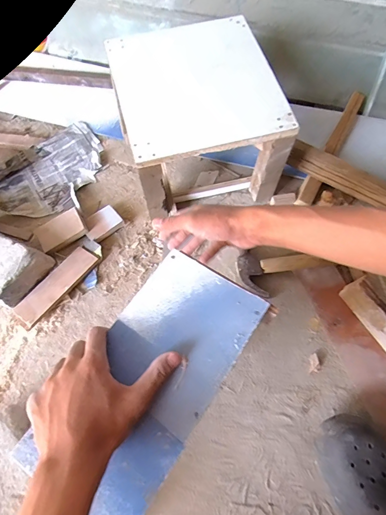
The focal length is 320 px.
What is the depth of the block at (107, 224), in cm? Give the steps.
Edge pixels: (86, 234), (118, 213)
Real size: about 8.3 cm
Apparent size = sqrt((118 - 86)^2 + (234 - 213)^2) = 38 px
Depth = focal length * real size / apparent size = 320 * 8.3 / 38 = 69.9 cm
